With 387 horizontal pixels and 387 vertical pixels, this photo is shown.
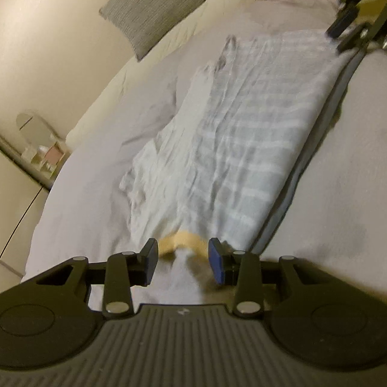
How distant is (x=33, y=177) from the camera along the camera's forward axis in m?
1.800

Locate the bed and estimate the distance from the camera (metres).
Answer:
[352,193], 0.105 metres

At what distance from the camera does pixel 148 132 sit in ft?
1.337

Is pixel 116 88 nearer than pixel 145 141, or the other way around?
pixel 145 141

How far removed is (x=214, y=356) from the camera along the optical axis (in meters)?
0.043

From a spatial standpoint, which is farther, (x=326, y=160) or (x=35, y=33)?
(x=35, y=33)

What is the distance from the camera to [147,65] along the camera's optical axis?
804mm

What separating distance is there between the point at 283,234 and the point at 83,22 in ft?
4.261

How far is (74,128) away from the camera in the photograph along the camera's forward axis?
125.7 centimetres

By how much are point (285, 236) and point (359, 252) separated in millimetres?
49

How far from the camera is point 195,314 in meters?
0.060

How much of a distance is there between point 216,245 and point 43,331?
95 millimetres

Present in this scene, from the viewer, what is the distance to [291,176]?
0.458ft

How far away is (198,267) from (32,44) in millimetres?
1591

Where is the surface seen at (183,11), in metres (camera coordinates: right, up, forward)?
(-0.029, 0.683, 0.631)

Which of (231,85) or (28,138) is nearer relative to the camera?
(231,85)

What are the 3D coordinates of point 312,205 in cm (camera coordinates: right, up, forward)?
(7.3, -0.7, 12.2)

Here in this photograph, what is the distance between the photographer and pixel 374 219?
0.287 feet
